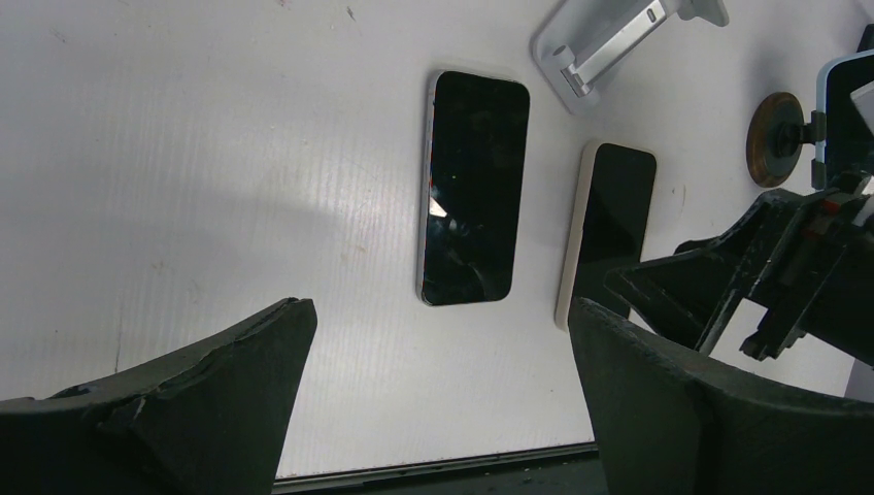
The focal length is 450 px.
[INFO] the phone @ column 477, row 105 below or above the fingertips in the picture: above
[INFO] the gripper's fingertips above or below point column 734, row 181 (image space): below
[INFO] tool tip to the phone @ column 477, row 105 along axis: 0.163 metres
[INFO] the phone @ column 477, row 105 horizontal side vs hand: right
